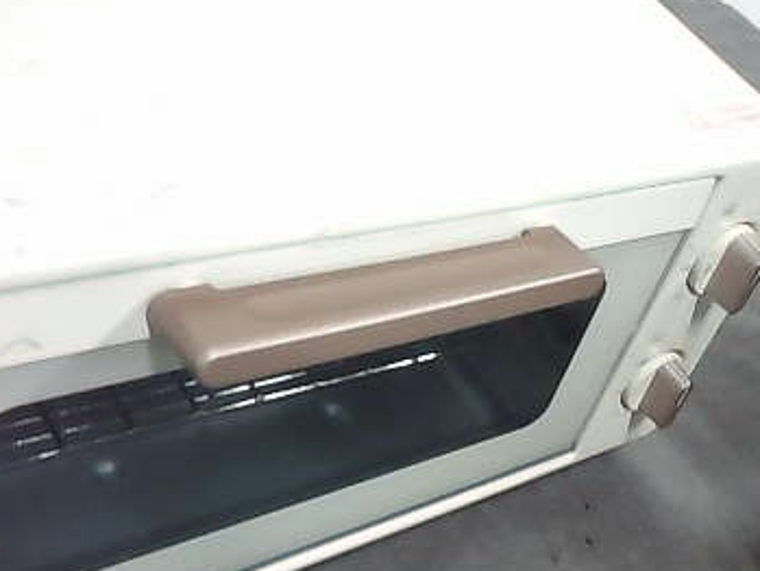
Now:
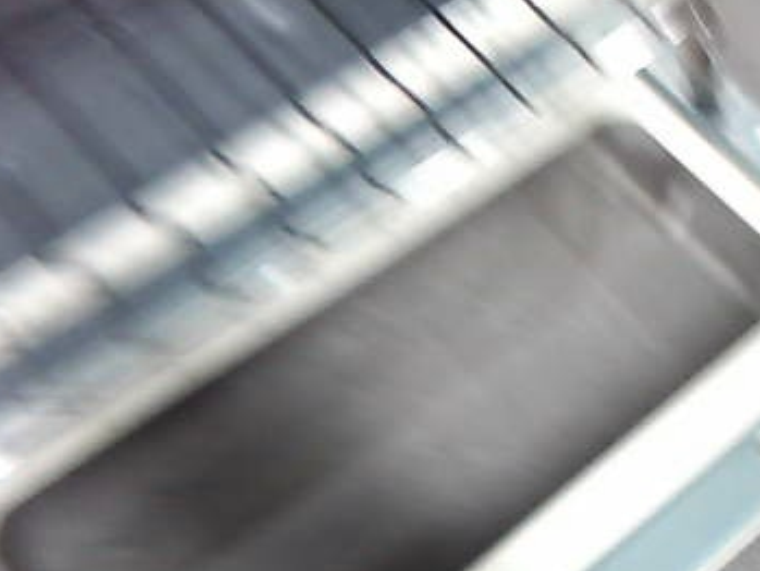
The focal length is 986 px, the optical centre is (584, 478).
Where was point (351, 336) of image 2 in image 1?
out of view
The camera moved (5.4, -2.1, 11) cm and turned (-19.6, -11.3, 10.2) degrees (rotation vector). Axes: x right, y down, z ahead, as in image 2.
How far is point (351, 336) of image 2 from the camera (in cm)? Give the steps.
In image 1: out of view, so can't triangulate
Depth by eye ≈ 31.6 cm
